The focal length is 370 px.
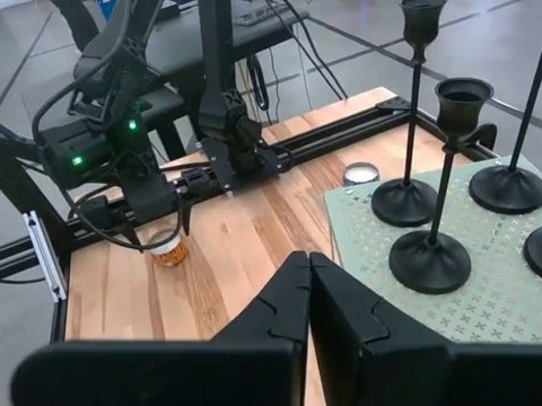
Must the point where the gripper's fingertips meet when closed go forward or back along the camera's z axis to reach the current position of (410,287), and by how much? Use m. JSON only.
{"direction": "forward", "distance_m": 0.203}

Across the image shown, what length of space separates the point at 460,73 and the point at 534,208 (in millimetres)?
2858

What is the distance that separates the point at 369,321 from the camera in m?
0.064

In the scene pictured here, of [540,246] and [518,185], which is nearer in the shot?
[540,246]

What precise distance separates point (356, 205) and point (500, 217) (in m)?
0.140

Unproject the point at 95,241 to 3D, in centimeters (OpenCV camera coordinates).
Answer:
(-32.8, 7.3, 68.2)

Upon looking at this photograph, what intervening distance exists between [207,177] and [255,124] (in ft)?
0.505

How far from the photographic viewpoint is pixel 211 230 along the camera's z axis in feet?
2.115

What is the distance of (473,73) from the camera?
2.716m

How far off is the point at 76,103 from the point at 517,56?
10.920 feet

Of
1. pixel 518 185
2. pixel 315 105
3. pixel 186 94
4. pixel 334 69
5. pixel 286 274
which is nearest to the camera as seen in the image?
pixel 286 274

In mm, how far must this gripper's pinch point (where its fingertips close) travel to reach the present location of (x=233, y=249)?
500

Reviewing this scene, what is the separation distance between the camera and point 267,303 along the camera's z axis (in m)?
0.071

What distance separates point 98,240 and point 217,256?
249mm

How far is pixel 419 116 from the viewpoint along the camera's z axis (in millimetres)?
760

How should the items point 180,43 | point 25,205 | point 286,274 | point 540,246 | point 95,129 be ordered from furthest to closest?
point 180,43 → point 25,205 → point 95,129 → point 540,246 → point 286,274

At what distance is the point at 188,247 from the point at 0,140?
316 mm

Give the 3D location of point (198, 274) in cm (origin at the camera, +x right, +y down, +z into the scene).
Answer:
(-11.5, 11.3, 57.5)

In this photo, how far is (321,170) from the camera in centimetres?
71.1

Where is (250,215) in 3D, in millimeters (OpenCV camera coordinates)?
(-37, 23, 653)

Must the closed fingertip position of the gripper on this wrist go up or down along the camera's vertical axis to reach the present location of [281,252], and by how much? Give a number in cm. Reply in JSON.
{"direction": "down", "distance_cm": 5.8}

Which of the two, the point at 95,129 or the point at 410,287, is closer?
the point at 410,287

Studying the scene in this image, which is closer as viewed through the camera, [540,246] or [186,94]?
[540,246]

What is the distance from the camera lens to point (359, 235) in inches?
14.51

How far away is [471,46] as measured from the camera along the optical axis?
304.4 cm

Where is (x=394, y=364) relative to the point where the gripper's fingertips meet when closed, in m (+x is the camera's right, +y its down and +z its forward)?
(0.005, 0.002, -0.062)

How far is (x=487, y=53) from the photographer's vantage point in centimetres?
290.9
